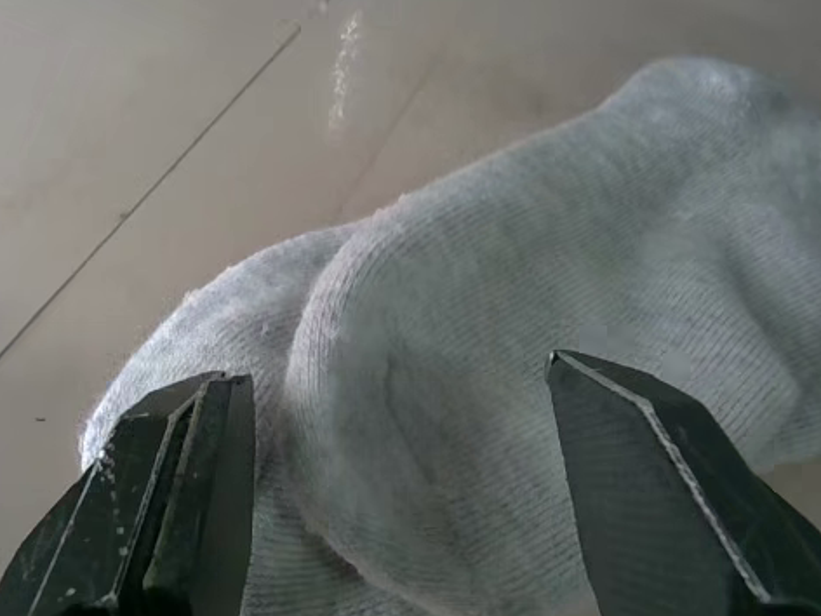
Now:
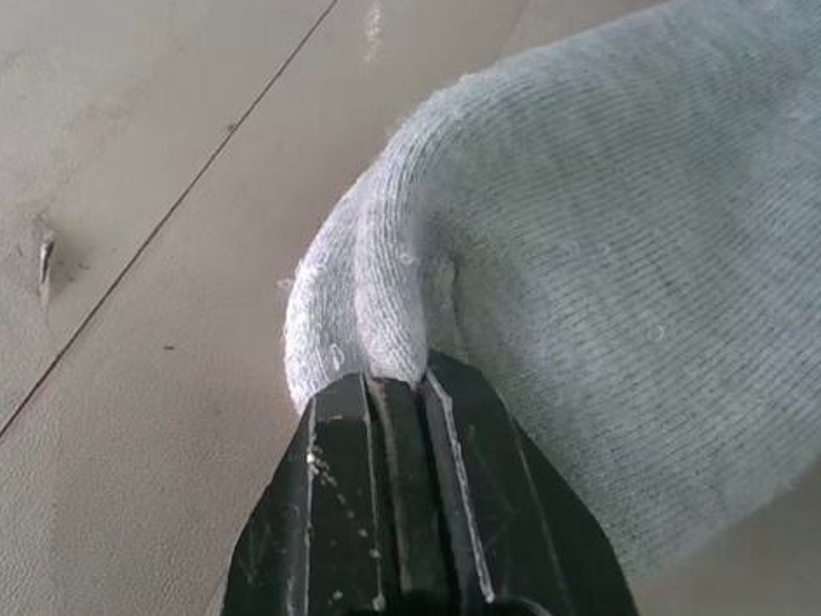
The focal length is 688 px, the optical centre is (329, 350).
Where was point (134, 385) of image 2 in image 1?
[2, 455]
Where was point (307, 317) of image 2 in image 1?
moved
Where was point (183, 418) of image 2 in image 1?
[45, 486]
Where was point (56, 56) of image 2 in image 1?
out of view
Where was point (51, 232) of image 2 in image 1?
out of view
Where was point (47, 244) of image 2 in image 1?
out of view
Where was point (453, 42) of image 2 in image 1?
[329, 143]
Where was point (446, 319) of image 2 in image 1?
moved
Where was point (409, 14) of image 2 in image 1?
[293, 117]
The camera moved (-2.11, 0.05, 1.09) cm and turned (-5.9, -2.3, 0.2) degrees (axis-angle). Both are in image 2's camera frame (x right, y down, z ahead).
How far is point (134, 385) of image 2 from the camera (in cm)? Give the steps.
Same point in image 1: (2, 455)
Lens distortion: small
Without the rotation = (2, 455) rotated by (5.9, 2.3, -0.2) degrees = (39, 383)
Parallax in x = 39 - 134 = -95 px
Pixels from centre = 39 - 329 = -290 px
Depth = (focal length * move right - pixels from centre * move ahead) / parallax = (688 * (-2.11) - (-290) * 1.09) / (-95) = (-1451.68 - (-316.1)) / (-95) = -1135.58 / (-95) = 12.0 cm
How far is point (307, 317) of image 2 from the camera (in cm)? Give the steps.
Same point in image 1: it moved, so can't triangulate
Depth by eye ≈ 10.4 cm
